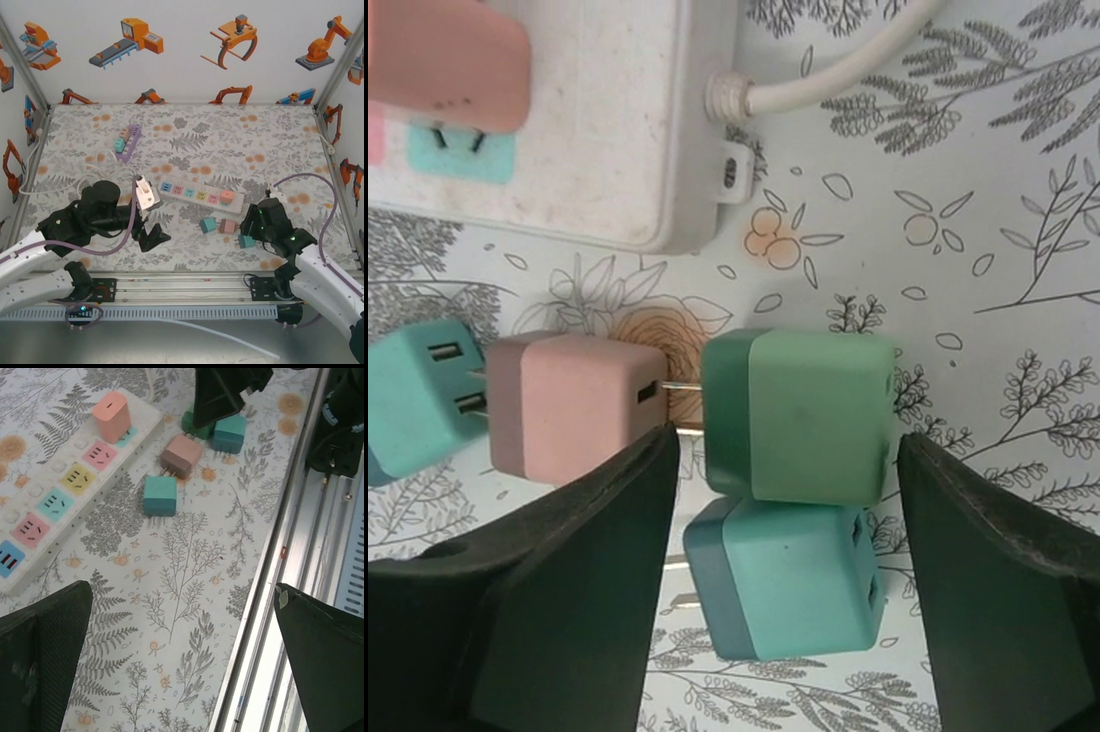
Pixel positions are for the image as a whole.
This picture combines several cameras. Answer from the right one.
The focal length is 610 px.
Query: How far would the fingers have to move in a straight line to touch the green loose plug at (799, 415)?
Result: About 1.0 centimetres straight-line.
